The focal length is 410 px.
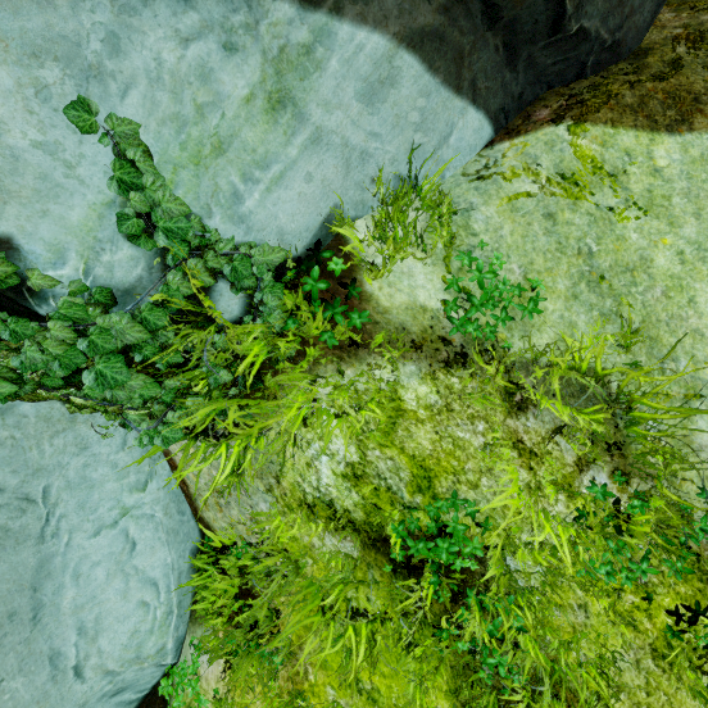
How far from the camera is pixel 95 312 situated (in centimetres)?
195

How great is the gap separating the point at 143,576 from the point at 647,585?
3.37 metres

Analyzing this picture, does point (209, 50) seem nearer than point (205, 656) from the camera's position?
Yes

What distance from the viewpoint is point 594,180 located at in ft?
8.05

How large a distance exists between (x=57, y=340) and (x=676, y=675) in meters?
3.46

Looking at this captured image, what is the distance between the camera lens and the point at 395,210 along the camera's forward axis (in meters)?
2.31

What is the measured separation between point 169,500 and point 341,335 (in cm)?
201

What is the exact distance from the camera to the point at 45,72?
172cm

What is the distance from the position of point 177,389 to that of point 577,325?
2.39 m

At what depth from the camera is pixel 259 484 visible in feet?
9.78

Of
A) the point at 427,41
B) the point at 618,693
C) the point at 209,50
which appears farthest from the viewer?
the point at 618,693

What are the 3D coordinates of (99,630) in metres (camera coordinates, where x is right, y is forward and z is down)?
(-1.79, 3.00, 1.95)

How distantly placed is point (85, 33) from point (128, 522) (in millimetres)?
2976

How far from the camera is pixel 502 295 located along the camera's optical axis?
2.45 metres

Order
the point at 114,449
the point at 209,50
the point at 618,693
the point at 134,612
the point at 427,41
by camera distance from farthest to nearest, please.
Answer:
the point at 134,612, the point at 114,449, the point at 618,693, the point at 427,41, the point at 209,50

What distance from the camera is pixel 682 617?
2280 mm

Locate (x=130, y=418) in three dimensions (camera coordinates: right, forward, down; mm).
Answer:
(-1220, 2282, 350)

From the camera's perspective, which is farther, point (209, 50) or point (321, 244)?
point (321, 244)

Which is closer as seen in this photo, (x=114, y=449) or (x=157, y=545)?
(x=114, y=449)

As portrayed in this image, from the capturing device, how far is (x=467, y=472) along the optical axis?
2635 millimetres

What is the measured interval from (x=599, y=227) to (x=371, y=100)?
1533 mm

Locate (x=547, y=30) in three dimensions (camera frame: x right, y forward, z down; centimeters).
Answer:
(112, 230, -188)

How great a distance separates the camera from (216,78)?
202 centimetres
